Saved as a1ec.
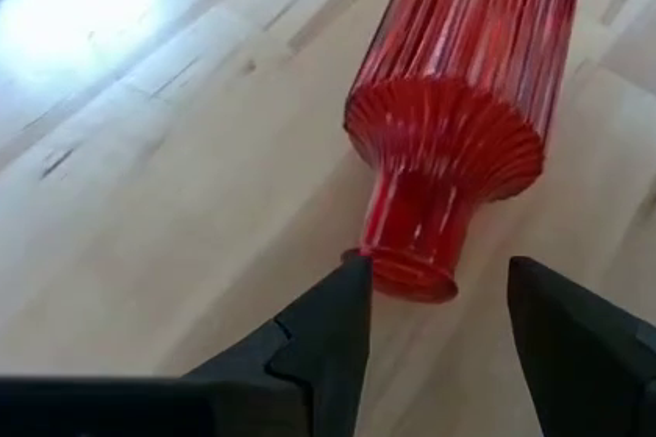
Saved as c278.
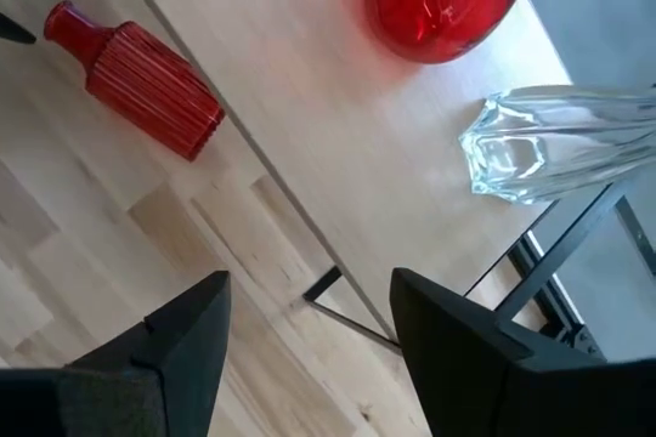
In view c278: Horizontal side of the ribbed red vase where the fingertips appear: right
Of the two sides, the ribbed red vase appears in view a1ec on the right.
